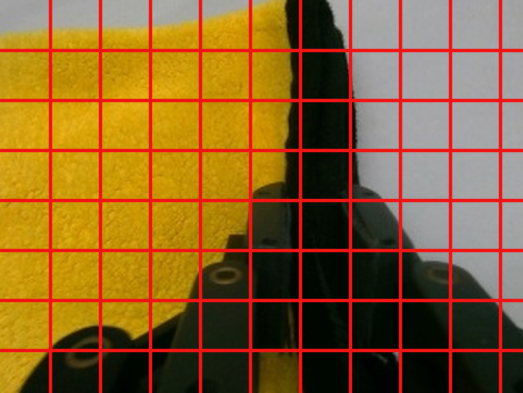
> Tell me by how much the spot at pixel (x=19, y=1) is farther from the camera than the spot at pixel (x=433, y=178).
It's 5.1 cm farther away.
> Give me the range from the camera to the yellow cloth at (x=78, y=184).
Close to 12.8 cm.
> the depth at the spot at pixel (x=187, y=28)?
It's 14.5 cm away.
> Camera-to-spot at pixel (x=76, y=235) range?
About 12.2 cm.
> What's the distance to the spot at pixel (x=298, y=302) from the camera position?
The spot at pixel (x=298, y=302) sits about 8.6 cm away.
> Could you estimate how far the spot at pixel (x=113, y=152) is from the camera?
About 13.2 cm from the camera.
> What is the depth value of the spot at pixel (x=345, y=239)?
That's 8.8 cm.
